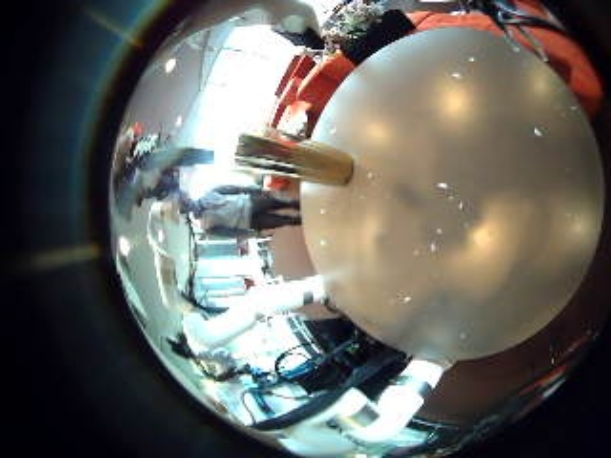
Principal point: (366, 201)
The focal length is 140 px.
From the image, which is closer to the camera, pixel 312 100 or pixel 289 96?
pixel 312 100

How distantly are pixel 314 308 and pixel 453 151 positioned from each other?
9.295 ft

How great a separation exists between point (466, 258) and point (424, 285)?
0.09 m

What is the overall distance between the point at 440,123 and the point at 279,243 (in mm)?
3711

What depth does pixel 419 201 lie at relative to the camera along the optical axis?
25.8cm

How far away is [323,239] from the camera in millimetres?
465

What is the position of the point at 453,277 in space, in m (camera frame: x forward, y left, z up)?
(0.203, -0.148, -0.130)

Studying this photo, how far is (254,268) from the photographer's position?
3.32 metres

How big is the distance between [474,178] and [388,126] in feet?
0.72

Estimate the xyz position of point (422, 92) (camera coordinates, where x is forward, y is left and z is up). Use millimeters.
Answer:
(251, -122, 238)

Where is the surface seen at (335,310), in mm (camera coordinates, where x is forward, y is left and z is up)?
(521, 138, -471)

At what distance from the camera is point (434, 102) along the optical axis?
23.7cm

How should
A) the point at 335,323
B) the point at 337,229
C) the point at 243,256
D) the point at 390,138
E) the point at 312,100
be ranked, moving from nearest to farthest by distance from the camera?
the point at 390,138 < the point at 337,229 < the point at 335,323 < the point at 312,100 < the point at 243,256

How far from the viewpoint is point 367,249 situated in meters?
0.33

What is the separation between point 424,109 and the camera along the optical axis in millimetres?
252

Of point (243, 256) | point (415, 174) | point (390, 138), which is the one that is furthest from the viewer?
point (243, 256)

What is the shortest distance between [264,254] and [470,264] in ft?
16.95

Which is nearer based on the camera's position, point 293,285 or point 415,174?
point 415,174

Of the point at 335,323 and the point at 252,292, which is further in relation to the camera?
the point at 335,323

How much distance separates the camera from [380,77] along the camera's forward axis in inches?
13.03

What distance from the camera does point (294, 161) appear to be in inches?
10.63

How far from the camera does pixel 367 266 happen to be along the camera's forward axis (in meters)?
0.33

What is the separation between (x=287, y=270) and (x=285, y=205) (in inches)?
84.40
